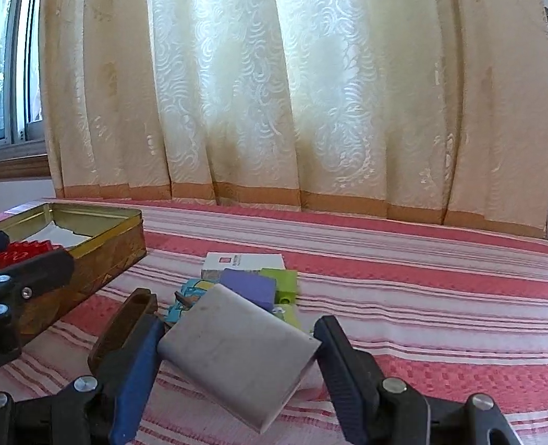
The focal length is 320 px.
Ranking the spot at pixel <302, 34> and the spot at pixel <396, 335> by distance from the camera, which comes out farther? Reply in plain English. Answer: Probably the spot at pixel <302, 34>.
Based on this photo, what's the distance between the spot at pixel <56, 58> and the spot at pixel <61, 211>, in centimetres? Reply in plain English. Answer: Roughly 40.9 cm.
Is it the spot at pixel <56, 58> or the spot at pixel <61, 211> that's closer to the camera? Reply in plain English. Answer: Going with the spot at pixel <61, 211>.
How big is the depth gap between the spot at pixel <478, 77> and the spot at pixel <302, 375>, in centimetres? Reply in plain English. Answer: Something like 30.8 cm.
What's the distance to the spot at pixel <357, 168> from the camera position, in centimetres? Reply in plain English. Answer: About 51.5 cm.
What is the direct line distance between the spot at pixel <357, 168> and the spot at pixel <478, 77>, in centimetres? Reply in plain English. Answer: About 27.1 cm apart.
